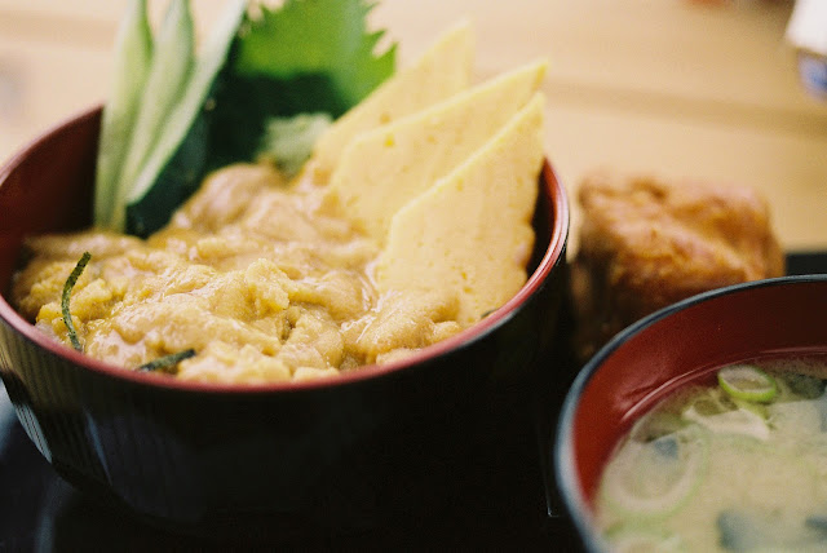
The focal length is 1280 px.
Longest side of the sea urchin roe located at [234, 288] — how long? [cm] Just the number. 10.1
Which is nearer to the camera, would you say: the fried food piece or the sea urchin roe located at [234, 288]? sea urchin roe
